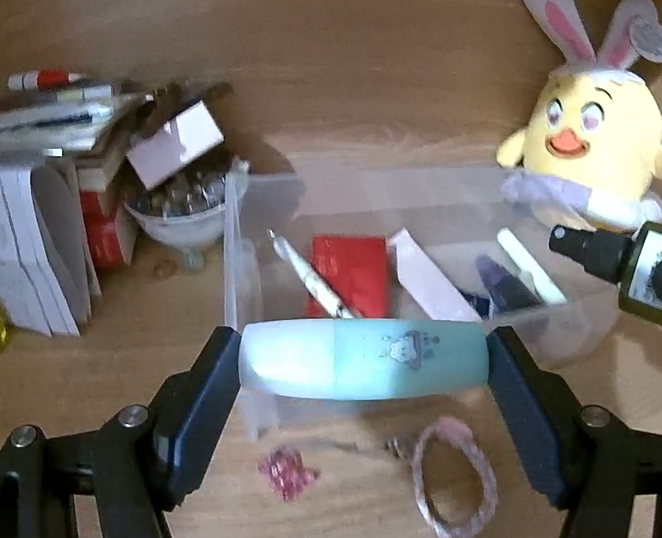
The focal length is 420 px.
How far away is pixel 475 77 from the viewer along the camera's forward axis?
375 millimetres

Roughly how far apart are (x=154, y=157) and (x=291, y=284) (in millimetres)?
143

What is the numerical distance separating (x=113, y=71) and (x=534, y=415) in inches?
14.95

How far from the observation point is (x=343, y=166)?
1.353ft

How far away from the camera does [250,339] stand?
0.381 feet

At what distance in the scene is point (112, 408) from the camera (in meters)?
0.227

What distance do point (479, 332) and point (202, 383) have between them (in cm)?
7.8

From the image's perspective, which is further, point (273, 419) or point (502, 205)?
point (502, 205)

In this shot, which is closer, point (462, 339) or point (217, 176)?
point (462, 339)

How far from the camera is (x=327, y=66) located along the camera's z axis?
343 millimetres

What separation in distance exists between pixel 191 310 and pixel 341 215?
13.8cm

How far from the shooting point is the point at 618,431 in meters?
0.065

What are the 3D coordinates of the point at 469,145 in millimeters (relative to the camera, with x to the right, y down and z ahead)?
(154, -136, 428)

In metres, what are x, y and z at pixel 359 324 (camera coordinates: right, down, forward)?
(0.008, 0.016, 0.117)

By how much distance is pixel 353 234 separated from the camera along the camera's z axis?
1.120 ft

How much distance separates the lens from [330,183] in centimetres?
30.4

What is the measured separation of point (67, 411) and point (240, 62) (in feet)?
1.006

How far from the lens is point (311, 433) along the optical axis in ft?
0.750

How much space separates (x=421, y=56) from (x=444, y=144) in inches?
4.11

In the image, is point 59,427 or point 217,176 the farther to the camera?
point 217,176

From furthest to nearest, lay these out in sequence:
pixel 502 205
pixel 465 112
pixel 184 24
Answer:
pixel 465 112 > pixel 502 205 > pixel 184 24

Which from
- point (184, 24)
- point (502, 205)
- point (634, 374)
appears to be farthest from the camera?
point (502, 205)

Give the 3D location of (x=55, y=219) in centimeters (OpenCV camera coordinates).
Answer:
(-17.9, -2.7, 22.4)
